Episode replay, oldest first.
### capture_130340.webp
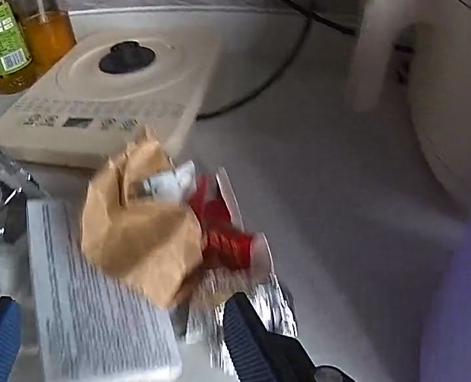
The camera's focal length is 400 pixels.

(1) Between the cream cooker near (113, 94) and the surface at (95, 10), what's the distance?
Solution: Around 19 centimeters.
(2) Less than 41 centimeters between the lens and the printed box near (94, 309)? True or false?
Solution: True.
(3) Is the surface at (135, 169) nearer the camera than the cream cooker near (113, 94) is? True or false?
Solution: True.
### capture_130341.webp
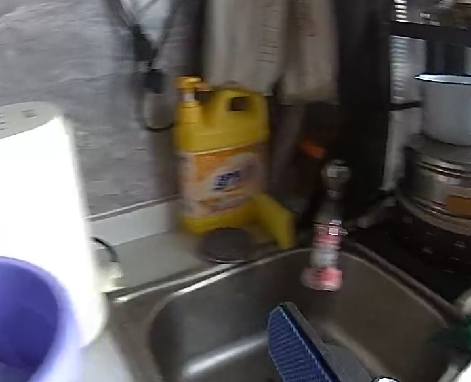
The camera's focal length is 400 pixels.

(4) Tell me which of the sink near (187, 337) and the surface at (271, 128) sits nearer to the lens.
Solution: The sink near (187, 337).
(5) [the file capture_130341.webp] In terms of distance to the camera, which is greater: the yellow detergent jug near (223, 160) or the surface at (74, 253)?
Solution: The yellow detergent jug near (223, 160).
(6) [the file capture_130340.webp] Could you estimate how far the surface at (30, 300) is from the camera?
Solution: Around 19 centimeters.
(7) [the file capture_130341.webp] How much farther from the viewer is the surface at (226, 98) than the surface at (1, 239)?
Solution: Around 28 centimeters.
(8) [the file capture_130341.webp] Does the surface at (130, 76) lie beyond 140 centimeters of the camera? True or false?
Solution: False.
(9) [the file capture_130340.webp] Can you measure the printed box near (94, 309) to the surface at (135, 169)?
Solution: Around 7 centimeters.
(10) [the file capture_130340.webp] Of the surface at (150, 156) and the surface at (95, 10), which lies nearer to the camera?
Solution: The surface at (150, 156).
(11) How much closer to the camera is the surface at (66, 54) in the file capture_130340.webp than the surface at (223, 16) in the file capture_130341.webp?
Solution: 14 centimeters.
